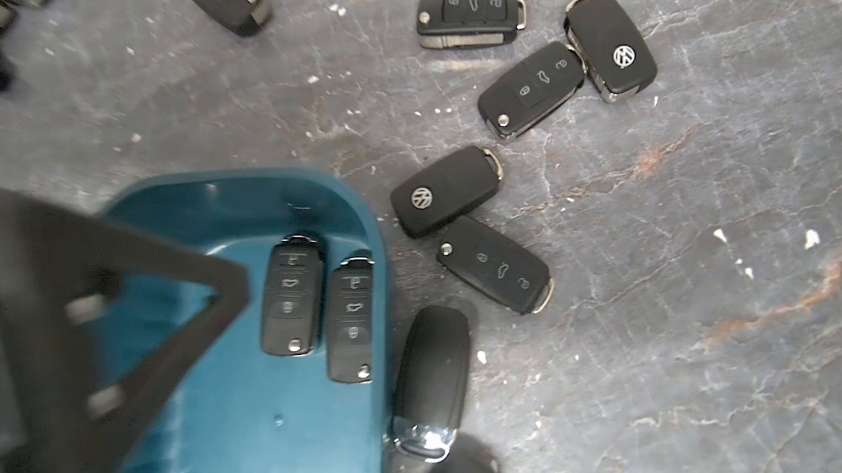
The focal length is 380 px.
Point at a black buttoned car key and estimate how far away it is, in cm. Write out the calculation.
Pixel: (534, 88)
Edge pixels: (486, 122), (579, 57)
Span in pixels = sqrt((579 - 486)**2 + (122 - 57)**2) = 113 px
Physical span ~ 6.7 cm
Depth = focal length * physical span / span in pixels = 380 * 6.7 / 113 = 22.5 cm
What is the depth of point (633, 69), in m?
0.227
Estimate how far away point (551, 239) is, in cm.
23.4
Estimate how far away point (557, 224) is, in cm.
23.5
